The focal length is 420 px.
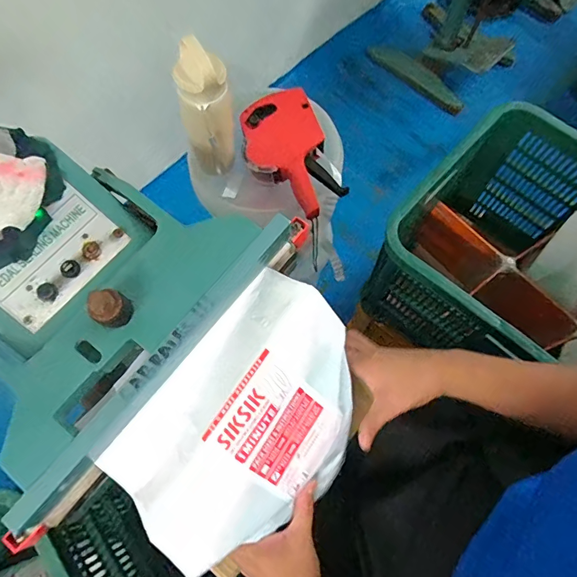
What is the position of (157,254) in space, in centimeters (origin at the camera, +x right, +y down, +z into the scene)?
(-12.5, -3.3, 39.9)

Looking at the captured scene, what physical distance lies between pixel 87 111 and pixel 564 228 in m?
1.194

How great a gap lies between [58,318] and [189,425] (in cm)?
16.8

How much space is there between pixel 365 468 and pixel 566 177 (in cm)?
58.6

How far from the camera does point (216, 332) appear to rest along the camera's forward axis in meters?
0.456

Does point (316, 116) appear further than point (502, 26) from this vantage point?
No

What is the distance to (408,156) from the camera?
4.358ft

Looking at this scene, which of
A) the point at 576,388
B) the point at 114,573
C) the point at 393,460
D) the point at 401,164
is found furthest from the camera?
the point at 401,164

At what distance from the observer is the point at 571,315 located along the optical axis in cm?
69.8

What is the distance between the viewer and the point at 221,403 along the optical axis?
1.245ft

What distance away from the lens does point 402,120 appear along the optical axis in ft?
4.523

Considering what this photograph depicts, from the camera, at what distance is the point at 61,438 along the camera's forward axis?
359mm

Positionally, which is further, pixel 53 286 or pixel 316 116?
pixel 316 116

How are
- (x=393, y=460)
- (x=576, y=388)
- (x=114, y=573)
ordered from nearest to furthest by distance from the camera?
(x=576, y=388) → (x=393, y=460) → (x=114, y=573)

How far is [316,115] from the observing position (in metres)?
0.679

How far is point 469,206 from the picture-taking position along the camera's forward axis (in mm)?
919

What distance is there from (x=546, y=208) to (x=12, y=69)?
127.8cm

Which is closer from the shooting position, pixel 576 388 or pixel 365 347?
pixel 576 388

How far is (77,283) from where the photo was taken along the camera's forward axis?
419mm

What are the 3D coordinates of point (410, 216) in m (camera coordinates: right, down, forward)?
(0.244, -0.144, 0.837)

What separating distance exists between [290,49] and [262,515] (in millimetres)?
1328

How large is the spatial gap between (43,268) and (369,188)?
105.2 cm

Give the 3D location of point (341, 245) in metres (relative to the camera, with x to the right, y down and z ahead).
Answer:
(0.165, -0.134, 1.309)
